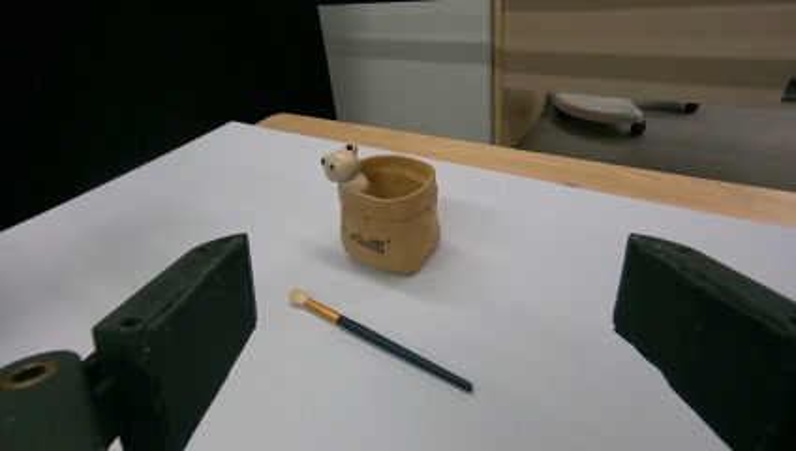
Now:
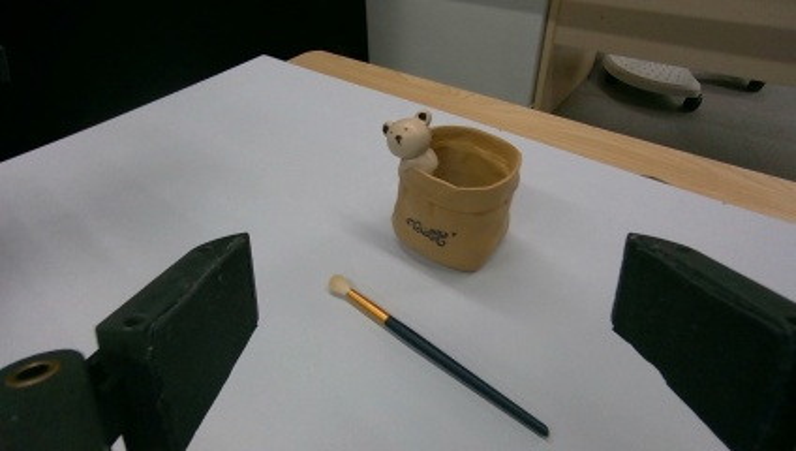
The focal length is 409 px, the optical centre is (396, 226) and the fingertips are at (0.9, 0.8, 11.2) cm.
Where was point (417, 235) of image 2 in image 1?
[361, 248]
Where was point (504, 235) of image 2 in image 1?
[437, 242]
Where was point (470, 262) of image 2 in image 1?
[407, 265]
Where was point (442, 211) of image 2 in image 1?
[375, 222]
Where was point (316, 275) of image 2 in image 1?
[278, 292]
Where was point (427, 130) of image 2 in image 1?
[354, 158]
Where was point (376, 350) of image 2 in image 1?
[331, 345]
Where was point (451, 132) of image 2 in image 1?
[380, 160]
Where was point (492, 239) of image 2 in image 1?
[423, 243]
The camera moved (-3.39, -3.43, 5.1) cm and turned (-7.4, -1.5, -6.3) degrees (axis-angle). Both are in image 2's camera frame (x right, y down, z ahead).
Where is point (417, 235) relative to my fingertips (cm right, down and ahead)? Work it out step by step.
Match in image 1: (361, 248)
Lens distortion: small
Corrected for the turn = (361, 248) rotated by (7.4, 1.5, 6.3) degrees = (372, 192)
Disparity in x = 372 - 417 = -45 px
Pixels from centre = 372 - 396 = -24 px
Depth = (focal length * move right - pixels from centre * move ahead) / disparity = (409 * (-3.39) - (-24) * 5.1) / (-45) = (-1386.51 - (-122.4)) / (-45) = -1264.11 / (-45) = 28.1 cm
Right of the camera = (x - centre x) * depth / focal length = (417 - 396) * 28.1 / 409 = 1.4 cm
Down from the camera = (y - centre y) * depth / focal length = (235 - 226) * 28.1 / 409 = 0.6 cm
Offset = (right, down, depth) - fingertips = (1.4, 0.6, 28.1) - (0.9, 0.8, 11.2) = (0.5, -0.2, 16.9) cm
Between the fingers? no
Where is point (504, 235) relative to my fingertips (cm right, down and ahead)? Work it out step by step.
Match in image 1: (437, 242)
Lens distortion: small
Corrected for the turn = (437, 242) rotated by (7.4, 1.5, 6.3) degrees = (449, 194)
Disparity in x = 449 - 504 = -55 px
Pixels from centre = 449 - 396 = 53 px
Depth = (focal length * move right - pixels from centre * move ahead) / disparity = (409 * (-3.39) - 53 * 5.1) / (-55) = (-1386.51 - 270.3) / (-55) = -1656.81 / (-55) = 30.1 cm
Right of the camera = (x - centre x) * depth / focal length = (504 - 396) * 30.1 / 409 = 7.9 cm
Down from the camera = (y - centre y) * depth / focal length = (235 - 226) * 30.1 / 409 = 0.7 cm
Offset = (right, down, depth) - fingertips = (7.9, 0.7, 30.1) - (0.9, 0.8, 11.2) = (7.0, -0.1, 18.9) cm
Between the fingers? no
